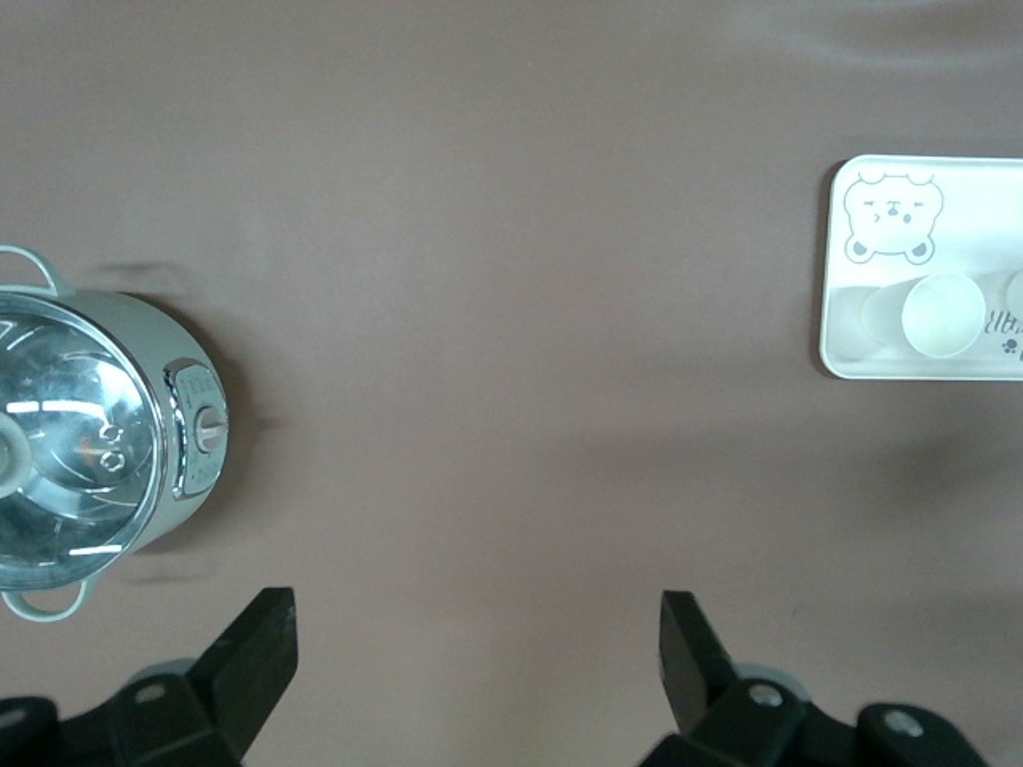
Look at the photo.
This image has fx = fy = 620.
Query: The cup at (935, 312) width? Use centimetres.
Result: 7.0 centimetres
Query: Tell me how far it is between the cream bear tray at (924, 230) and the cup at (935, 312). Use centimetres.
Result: 12.6 centimetres
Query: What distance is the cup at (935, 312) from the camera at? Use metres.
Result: 0.548 metres
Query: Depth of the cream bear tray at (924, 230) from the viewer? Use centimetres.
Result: 62.4 centimetres
